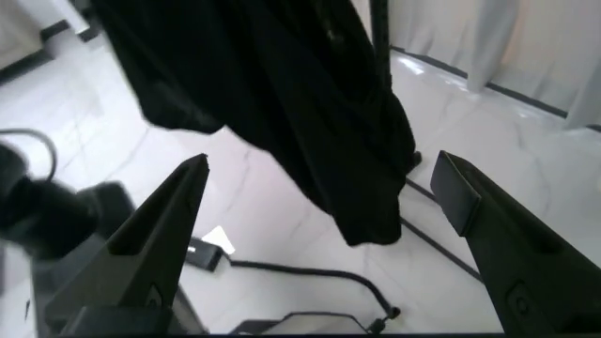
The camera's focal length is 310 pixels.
So how far away from us is pixel (x=355, y=283) in this picture in millimetres? Return JSON. Answer: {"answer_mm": 994}
Tell me the distance from the viewpoint to pixel (x=75, y=256). Report lengths in millimetres. Return JSON. Answer: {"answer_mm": 382}
Estimate the distance from the camera to pixel (x=67, y=219). Report lengths in millimetres. Return JSON. Answer: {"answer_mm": 375}
